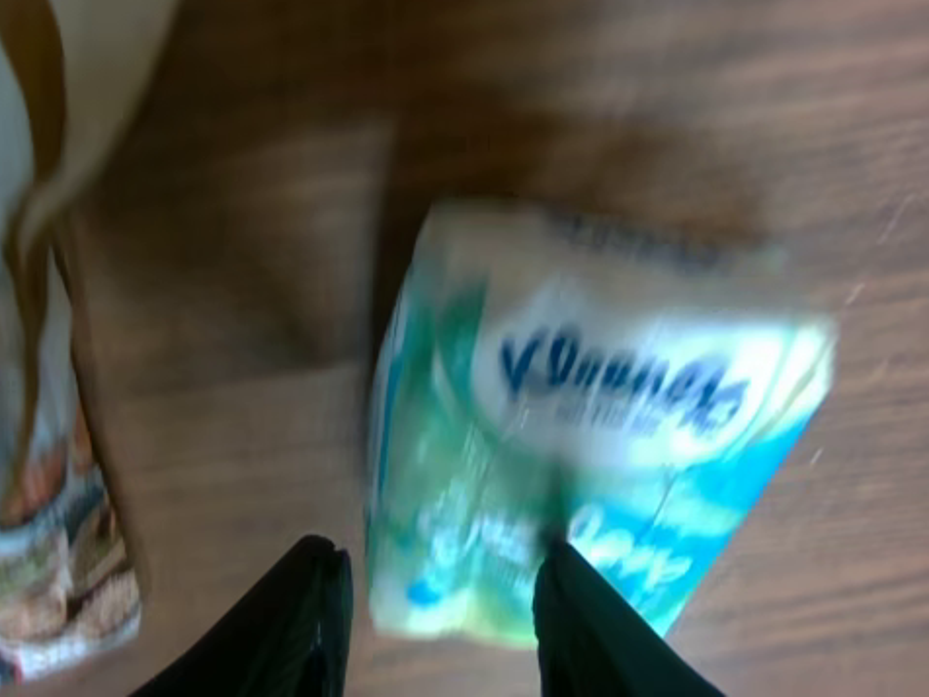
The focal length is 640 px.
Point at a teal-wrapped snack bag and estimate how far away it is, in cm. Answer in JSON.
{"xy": [605, 358], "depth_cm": 7.5}
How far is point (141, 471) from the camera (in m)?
0.12
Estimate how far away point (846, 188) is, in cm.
8.8
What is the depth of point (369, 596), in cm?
11.0
